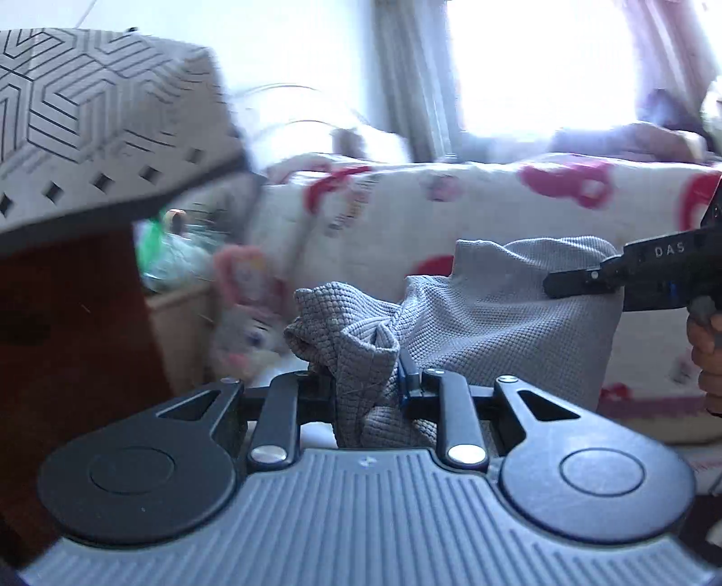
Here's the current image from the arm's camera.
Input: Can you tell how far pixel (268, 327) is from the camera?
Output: 0.7 m.
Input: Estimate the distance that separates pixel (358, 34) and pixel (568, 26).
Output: 1.4 m.
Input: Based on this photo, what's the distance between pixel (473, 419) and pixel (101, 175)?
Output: 0.3 m.
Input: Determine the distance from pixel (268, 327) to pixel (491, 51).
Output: 2.2 m.
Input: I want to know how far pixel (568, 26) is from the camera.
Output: 1.4 m.
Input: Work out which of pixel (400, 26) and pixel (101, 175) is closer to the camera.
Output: Pixel (101, 175).
